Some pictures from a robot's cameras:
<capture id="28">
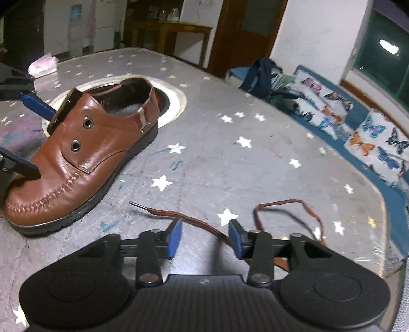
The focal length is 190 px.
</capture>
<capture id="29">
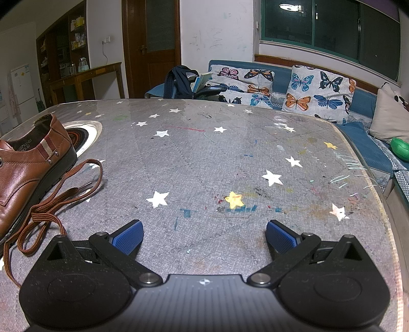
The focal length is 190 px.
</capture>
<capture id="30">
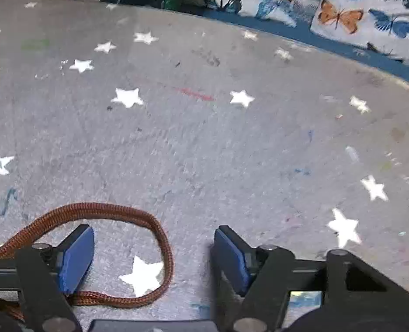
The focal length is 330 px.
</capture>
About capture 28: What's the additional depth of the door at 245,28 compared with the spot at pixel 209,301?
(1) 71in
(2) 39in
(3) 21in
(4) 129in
1

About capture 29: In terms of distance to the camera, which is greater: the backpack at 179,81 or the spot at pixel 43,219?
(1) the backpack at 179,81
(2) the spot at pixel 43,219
1

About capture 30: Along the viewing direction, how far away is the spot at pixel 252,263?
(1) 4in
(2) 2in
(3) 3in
1

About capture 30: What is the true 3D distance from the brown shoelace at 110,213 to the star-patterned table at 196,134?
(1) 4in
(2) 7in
1

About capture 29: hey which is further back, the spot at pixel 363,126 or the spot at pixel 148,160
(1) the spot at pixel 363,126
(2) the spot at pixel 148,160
1

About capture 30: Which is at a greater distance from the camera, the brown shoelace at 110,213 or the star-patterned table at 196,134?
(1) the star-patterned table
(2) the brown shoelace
1

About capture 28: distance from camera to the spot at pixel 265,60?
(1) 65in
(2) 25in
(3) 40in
3

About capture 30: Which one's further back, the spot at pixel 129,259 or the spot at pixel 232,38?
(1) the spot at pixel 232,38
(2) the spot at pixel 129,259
1

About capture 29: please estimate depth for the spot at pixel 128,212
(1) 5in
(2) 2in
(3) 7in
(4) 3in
3

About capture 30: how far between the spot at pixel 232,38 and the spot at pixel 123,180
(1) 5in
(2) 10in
2

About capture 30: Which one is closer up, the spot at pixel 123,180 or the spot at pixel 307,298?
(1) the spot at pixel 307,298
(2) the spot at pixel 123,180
1

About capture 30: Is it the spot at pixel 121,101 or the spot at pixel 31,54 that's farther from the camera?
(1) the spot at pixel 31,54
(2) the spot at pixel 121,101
1

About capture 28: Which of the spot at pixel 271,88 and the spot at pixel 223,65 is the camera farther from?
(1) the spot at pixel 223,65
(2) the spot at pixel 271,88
1

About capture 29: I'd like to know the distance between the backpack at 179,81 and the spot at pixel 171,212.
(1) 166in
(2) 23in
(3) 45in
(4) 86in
3

